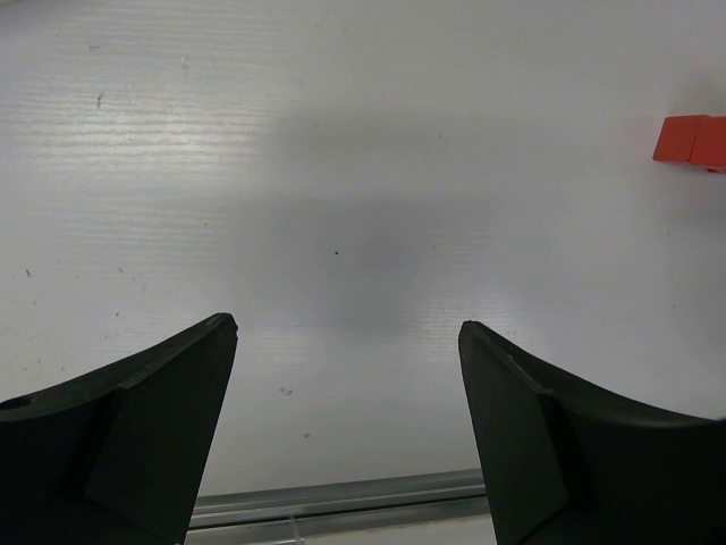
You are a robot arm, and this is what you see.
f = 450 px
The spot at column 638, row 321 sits 34.9 centimeters from the camera.
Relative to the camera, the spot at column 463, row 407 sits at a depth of 34.1 centimeters.
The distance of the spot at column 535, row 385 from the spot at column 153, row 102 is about 25.0 centimeters.
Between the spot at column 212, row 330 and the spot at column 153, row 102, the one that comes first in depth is the spot at column 212, row 330.
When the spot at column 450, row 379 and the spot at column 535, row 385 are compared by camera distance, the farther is the spot at column 450, row 379.
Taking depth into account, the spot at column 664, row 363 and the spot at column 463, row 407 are 17.7 centimeters apart.
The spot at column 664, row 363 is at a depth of 36.7 centimeters.
